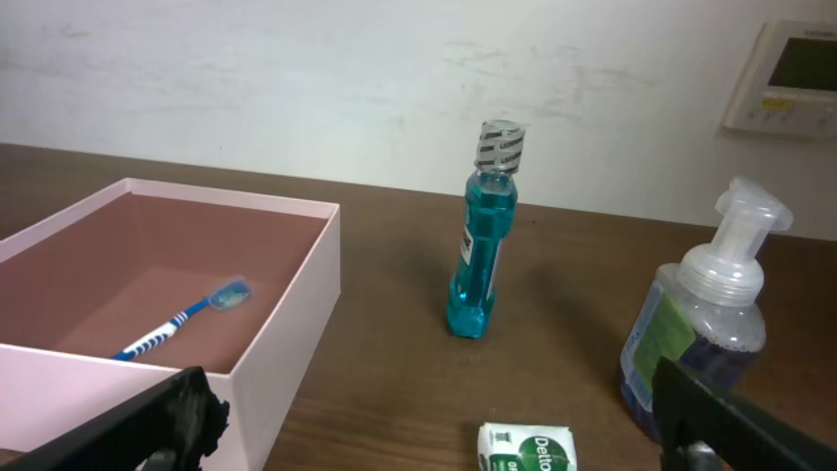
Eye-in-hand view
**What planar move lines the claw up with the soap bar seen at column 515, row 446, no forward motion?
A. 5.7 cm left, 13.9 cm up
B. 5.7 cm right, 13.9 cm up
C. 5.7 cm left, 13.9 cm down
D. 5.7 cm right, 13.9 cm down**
D

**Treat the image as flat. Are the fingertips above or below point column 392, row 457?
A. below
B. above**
B

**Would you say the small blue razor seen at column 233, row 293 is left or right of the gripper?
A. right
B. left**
B

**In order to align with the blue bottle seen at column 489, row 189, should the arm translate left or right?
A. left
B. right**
B

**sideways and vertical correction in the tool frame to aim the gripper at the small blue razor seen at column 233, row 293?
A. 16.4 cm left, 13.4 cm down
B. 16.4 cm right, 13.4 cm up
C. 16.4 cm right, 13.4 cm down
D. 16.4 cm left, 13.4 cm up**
A

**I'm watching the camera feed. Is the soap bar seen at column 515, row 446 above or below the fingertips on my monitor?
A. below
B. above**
A

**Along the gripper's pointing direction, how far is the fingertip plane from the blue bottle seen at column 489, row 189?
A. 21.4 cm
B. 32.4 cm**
A

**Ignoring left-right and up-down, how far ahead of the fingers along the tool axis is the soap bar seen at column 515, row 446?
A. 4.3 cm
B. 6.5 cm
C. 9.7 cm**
C

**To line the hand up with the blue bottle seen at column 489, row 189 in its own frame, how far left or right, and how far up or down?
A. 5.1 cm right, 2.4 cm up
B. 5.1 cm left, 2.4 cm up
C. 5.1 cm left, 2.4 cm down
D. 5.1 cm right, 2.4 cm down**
D

